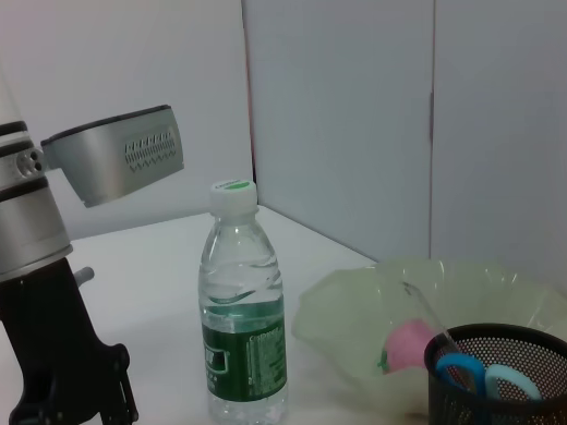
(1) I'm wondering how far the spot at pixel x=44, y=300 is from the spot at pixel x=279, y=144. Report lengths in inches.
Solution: ~24 inches
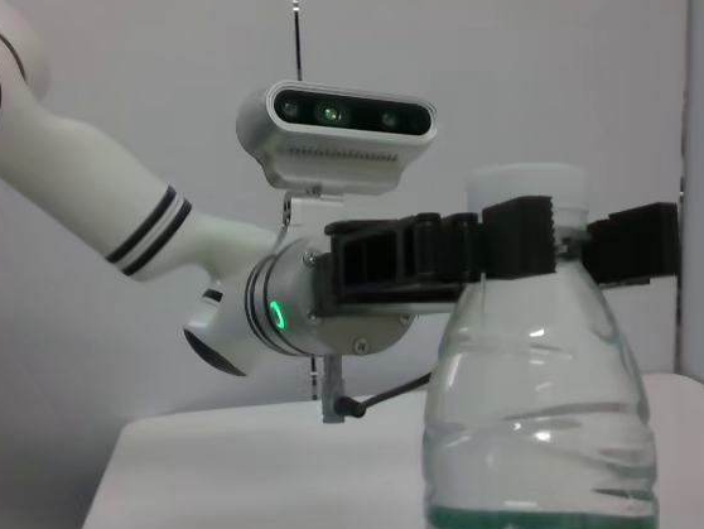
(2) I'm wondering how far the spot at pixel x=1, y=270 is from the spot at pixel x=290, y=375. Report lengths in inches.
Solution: ~12 inches
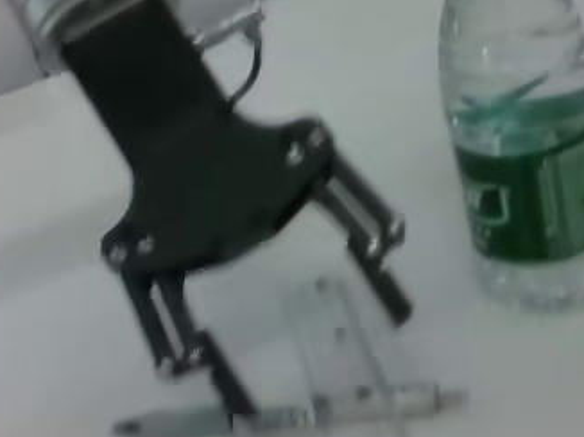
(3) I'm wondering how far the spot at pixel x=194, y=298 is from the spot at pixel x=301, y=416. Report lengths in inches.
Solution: ~5 inches
